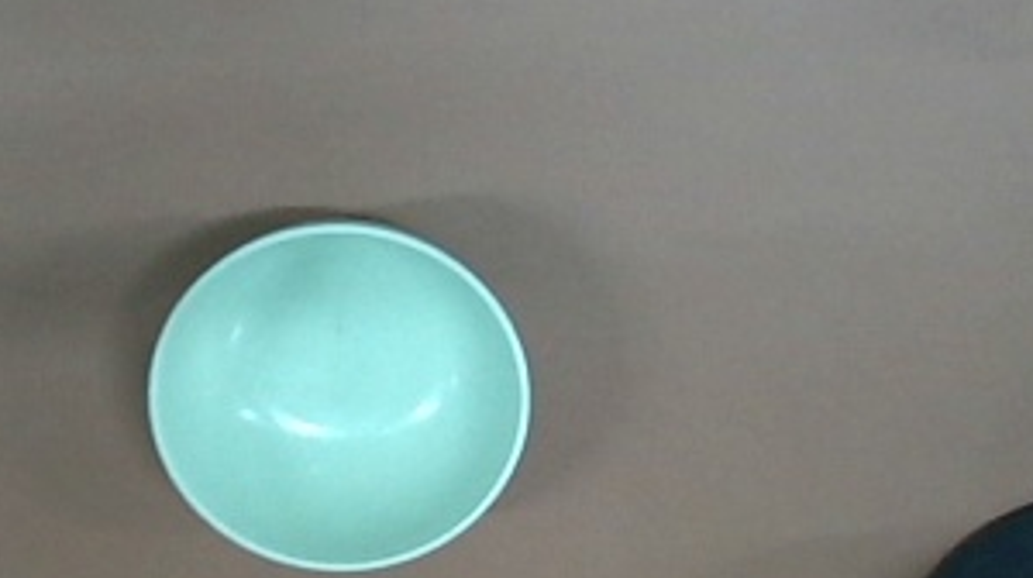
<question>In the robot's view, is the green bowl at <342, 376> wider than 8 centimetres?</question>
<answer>yes</answer>
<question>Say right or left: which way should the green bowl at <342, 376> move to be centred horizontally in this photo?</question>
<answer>right</answer>
